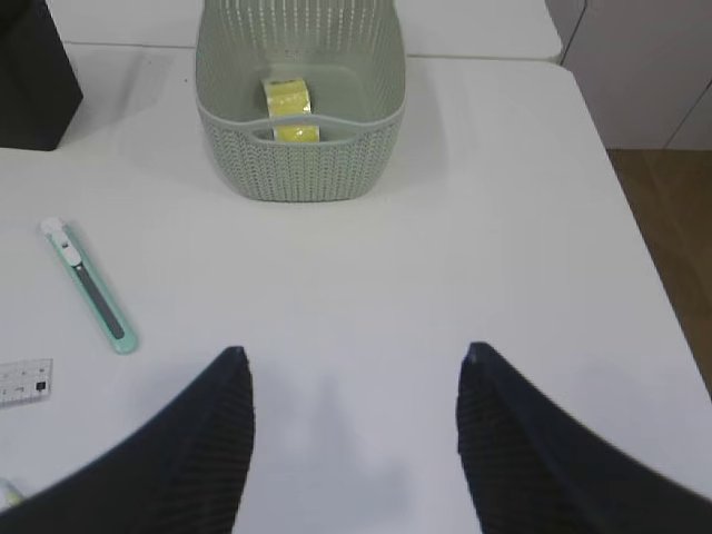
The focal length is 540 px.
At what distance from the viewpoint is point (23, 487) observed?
30.5 cm

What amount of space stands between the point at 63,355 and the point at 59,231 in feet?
0.31

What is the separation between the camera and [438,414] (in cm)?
34.5

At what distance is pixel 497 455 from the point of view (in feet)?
0.31

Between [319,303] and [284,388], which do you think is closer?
[284,388]

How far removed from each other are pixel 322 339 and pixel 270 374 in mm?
41

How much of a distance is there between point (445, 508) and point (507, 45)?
472 millimetres

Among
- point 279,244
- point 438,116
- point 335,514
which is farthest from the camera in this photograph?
point 438,116

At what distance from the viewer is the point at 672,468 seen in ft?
1.10

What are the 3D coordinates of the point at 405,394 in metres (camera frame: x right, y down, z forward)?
(0.031, 0.095, 0.352)

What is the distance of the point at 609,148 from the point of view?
1588 mm

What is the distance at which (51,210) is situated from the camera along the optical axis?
42.0 centimetres

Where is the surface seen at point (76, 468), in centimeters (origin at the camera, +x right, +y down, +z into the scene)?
(-16.0, 12.6, 31.2)

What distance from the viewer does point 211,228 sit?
0.42m

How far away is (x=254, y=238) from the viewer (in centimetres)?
41.7

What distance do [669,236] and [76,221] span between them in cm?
141.9

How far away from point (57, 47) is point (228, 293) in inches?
9.98

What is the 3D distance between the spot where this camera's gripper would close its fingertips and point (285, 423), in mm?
234

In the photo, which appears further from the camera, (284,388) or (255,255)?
(255,255)

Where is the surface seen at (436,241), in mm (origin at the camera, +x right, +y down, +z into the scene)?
(62, -3, 428)

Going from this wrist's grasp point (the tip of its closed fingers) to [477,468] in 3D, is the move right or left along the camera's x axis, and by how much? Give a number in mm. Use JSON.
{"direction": "right", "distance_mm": 24}

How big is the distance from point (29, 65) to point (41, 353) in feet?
0.71

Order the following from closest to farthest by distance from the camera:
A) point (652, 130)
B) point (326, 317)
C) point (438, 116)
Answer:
point (326, 317) < point (438, 116) < point (652, 130)

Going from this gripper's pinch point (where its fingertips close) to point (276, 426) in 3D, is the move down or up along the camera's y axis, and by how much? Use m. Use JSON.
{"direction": "down", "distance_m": 0.085}

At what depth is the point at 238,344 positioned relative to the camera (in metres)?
0.36

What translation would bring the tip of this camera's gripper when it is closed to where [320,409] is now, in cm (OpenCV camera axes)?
(-2.2, 7.7, 22.1)
